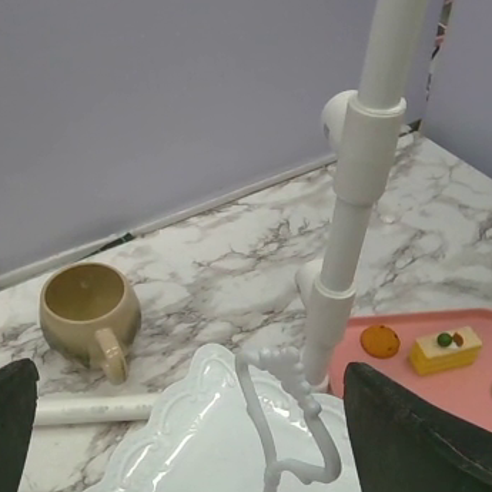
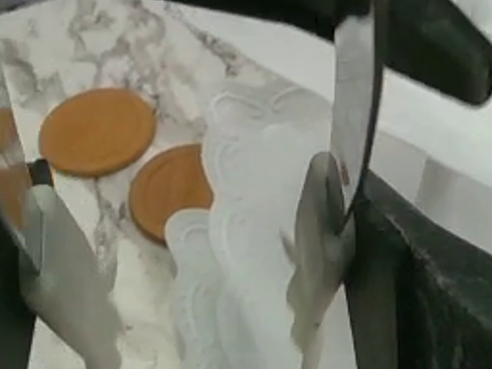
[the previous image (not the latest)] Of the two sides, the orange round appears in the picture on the right.
